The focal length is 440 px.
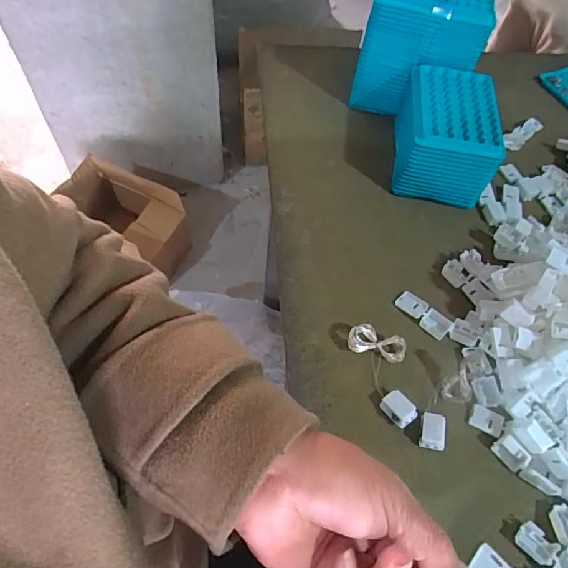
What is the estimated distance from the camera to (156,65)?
0.978 meters

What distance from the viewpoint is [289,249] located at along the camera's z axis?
0.451 metres

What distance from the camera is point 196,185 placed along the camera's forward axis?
1325mm

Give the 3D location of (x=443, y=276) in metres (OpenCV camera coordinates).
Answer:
(0.162, -0.008, 0.450)

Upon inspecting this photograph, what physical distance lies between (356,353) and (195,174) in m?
1.024

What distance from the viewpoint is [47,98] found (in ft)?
3.372

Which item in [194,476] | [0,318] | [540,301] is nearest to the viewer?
[0,318]

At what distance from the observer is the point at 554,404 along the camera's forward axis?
1.196 feet

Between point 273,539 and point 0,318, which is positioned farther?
point 273,539

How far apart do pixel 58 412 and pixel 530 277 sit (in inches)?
15.12

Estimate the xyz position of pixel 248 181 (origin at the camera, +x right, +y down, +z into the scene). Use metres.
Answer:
(-0.109, -0.319, 1.374)

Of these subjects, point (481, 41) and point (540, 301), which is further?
point (481, 41)

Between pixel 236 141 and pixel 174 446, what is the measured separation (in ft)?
4.458

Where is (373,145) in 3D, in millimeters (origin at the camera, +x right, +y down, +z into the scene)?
(110, -169, 540)

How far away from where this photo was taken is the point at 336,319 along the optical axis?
0.419 m

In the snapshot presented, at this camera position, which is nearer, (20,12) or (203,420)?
(203,420)

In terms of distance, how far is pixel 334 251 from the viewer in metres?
0.460

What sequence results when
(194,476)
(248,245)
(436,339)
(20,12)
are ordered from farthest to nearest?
(248,245), (20,12), (436,339), (194,476)

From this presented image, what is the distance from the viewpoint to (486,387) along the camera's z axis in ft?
1.278

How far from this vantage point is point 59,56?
0.943 metres

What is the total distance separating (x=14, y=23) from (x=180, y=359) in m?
0.971

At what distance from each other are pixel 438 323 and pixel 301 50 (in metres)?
0.439

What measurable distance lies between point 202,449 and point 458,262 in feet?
1.109
